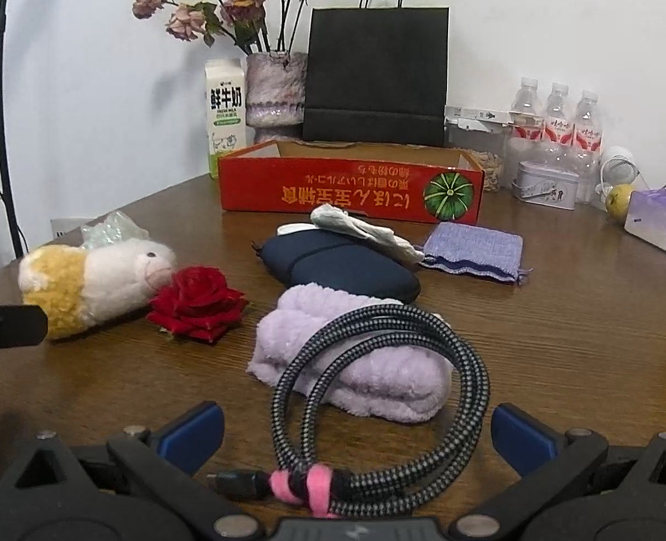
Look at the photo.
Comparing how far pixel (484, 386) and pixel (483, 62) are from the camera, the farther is pixel (483, 62).
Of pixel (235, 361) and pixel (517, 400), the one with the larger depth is pixel (235, 361).
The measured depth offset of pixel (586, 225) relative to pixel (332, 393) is 336 mm.
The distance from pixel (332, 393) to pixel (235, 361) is 69 mm.
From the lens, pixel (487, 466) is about 152 mm away.
